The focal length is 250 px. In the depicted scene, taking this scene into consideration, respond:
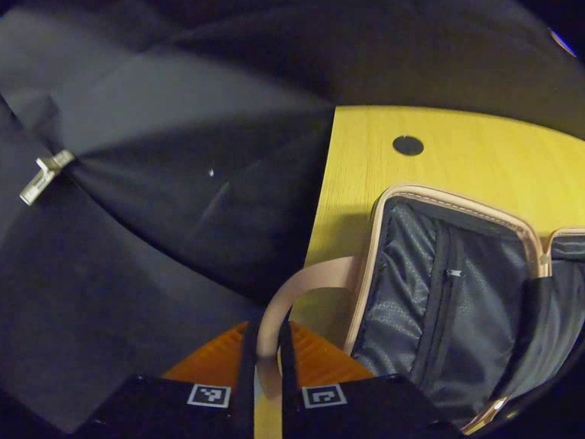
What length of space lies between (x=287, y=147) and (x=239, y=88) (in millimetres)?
165

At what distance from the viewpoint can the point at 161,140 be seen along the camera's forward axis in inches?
12.50

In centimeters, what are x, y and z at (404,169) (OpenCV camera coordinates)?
(17.5, -8.5, 34.2)

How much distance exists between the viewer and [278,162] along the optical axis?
1.524 feet

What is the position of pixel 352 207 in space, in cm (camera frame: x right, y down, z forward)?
(8.3, -1.8, 32.6)

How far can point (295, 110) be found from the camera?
405 mm

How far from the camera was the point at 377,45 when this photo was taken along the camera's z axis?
0.854ft

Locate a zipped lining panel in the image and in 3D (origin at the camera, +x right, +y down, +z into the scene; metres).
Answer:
[429,300], at (0.124, 0.082, 0.183)

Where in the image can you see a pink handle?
(300, 292)

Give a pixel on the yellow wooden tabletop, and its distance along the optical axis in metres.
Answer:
(467, 148), 0.325 metres

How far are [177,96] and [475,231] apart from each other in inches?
16.89

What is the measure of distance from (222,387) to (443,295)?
203 mm

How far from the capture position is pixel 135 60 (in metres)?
0.218

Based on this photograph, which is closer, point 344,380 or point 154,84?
point 344,380

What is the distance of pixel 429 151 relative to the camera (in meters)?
0.345

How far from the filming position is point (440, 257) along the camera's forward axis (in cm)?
20.1

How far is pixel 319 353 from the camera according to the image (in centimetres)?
10.0

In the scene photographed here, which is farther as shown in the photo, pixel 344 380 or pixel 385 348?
pixel 385 348

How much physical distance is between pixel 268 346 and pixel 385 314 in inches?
3.98

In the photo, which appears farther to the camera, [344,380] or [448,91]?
[448,91]
